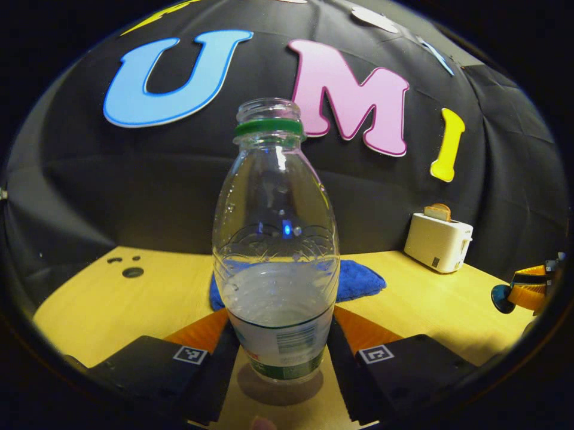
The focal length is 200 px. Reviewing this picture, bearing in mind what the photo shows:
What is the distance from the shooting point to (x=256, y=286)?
0.072 metres

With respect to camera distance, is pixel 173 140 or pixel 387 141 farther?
pixel 387 141

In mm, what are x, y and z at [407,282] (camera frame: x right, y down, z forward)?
(298, 184, 375)

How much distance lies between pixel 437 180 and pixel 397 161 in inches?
8.88

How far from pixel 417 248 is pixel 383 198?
238mm

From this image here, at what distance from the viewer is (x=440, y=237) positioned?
403mm

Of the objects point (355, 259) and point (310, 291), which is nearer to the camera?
point (310, 291)

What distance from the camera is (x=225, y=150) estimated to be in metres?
0.312

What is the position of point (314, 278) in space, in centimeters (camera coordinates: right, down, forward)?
(1.2, 3.0, 7.5)

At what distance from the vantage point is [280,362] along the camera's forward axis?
79 mm

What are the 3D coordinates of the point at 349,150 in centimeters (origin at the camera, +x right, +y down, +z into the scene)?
(13.2, -15.2, 36.5)

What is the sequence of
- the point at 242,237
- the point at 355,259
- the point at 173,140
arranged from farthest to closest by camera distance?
1. the point at 355,259
2. the point at 173,140
3. the point at 242,237

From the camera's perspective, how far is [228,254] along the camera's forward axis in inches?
2.93

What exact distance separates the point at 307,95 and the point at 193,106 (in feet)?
0.684

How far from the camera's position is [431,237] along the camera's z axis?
441 millimetres

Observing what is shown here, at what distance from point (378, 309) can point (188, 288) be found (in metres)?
0.353

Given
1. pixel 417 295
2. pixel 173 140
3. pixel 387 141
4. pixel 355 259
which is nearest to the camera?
pixel 173 140

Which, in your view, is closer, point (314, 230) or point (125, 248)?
point (314, 230)

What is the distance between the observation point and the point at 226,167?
0.326 m

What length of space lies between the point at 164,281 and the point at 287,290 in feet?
1.148

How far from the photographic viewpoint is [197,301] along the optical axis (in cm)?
26.8

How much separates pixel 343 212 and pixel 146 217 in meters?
0.445

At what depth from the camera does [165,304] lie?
0.237 m
